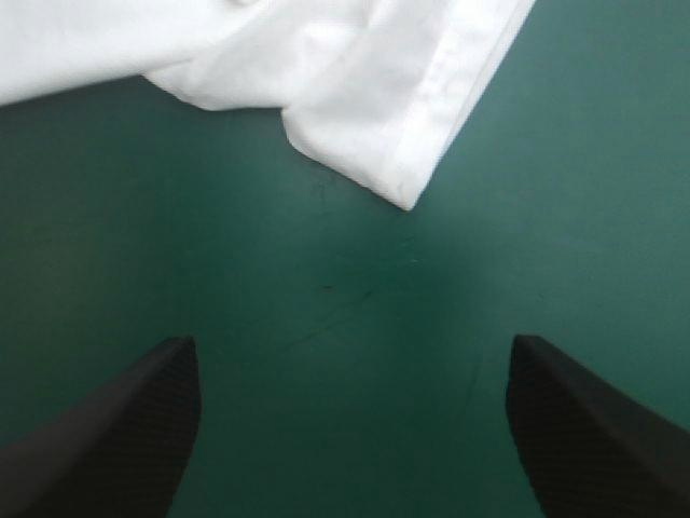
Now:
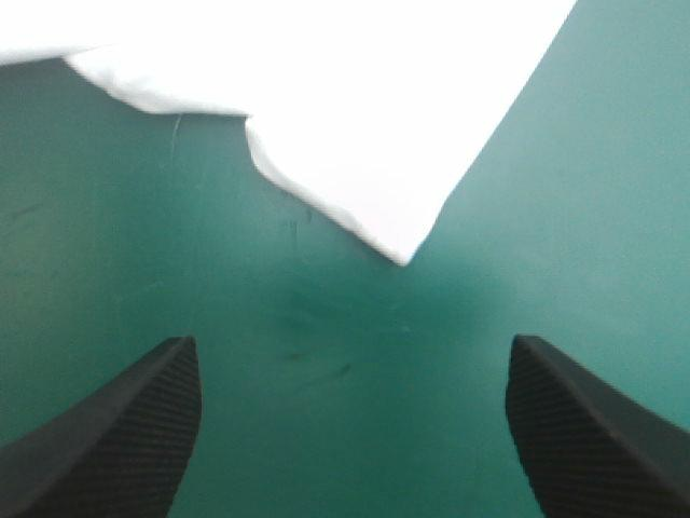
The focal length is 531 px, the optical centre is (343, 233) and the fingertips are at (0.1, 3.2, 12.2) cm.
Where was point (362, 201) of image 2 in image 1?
[374, 162]
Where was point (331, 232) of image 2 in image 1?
[351, 190]
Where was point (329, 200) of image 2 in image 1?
[348, 164]
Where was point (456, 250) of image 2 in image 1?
[451, 200]
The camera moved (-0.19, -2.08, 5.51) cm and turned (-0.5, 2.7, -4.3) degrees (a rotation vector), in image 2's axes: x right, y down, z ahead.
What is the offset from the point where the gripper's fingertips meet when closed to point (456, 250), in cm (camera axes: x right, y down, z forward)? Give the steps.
Match in image 1: (451, 200)
Lens distortion: small
With the camera's turn undone = (451, 200) rotated by (0.5, -2.7, 4.3) degrees = (428, 203)
Shift in y = 203 - 250 = -47 px
Pixels from centre = 203 - 233 = -30 px
Depth = (focal length · move down - pixels from centre · move ahead) / shift = (531 · (-2.08) - (-30) · 5.51) / (-47) = (-1104.48 - (-165.3)) / (-47) = -939.18 / (-47) = 20.0 cm
Right of the camera = (x - centre x) · depth / focal length = (456 - 343) · 20.0 / 531 = 4.3 cm
Down from the camera = (y - centre y) · depth / focal length = (250 - 233) · 20.0 / 531 = 0.6 cm
From the fingertips = (right, down, depth) - fingertips = (4.3, 0.6, 20.0) - (0.1, 3.2, 12.2) = (4.2, -2.6, 7.8) cm
Would closing now pinch that exact spot? no
